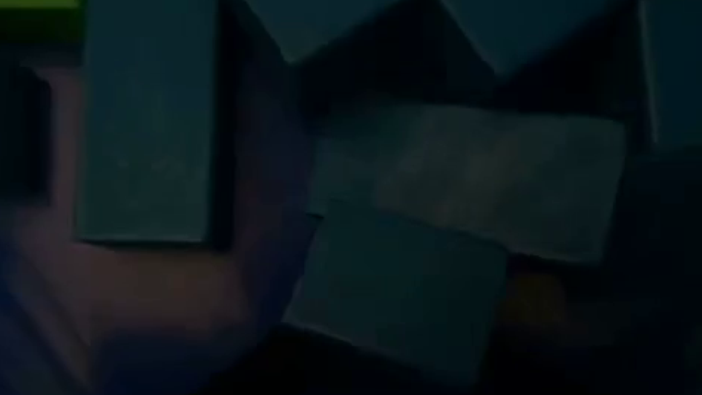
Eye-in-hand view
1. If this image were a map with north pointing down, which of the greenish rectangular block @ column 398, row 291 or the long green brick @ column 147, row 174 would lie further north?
the greenish rectangular block
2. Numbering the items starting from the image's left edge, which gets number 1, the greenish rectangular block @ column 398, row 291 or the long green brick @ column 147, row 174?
the long green brick
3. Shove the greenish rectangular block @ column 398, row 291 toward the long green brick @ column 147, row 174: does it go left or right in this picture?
left
